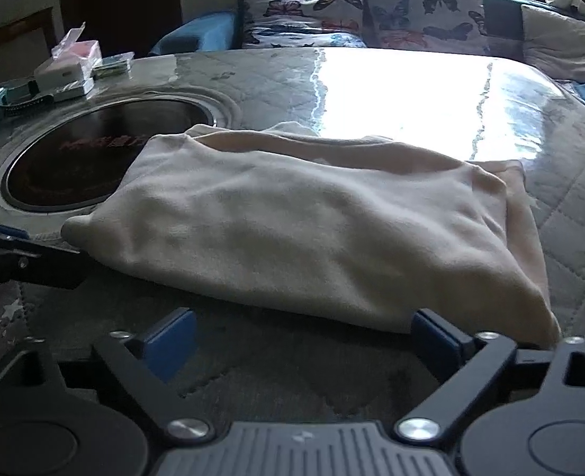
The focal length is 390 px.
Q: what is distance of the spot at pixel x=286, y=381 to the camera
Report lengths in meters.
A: About 0.159 m.
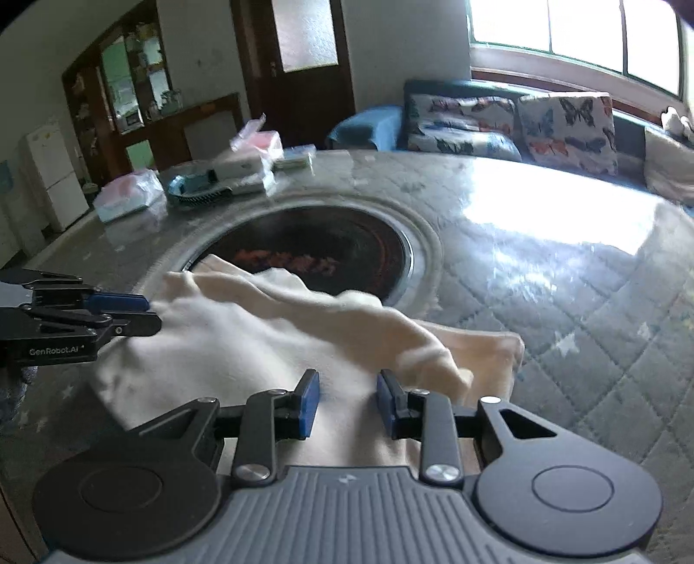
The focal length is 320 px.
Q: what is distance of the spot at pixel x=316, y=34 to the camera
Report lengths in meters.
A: About 1.825 m.
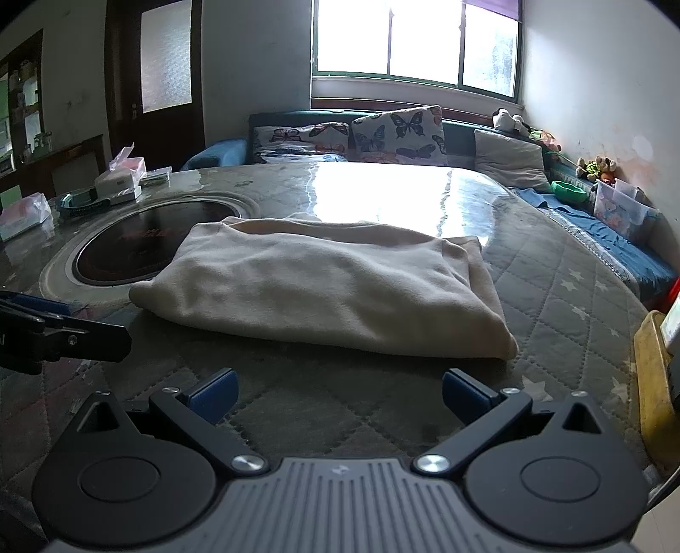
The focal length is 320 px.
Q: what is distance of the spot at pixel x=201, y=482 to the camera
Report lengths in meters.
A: About 0.047 m.
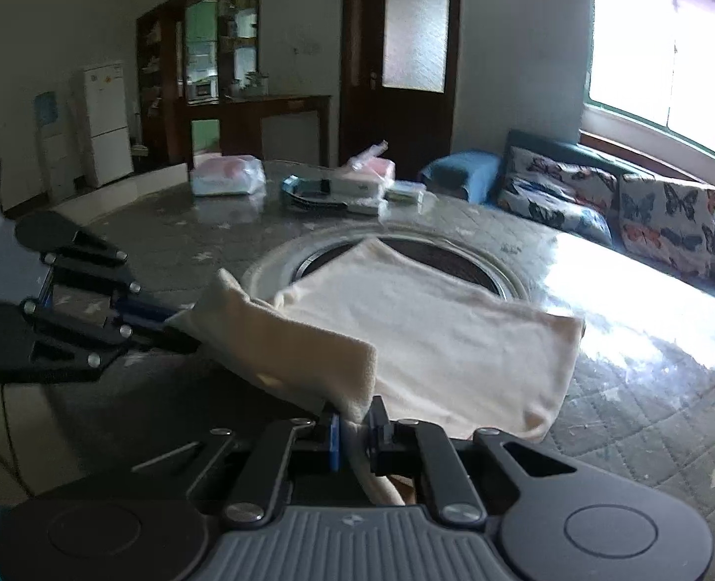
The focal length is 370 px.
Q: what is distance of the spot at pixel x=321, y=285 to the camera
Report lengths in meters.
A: About 0.391 m.
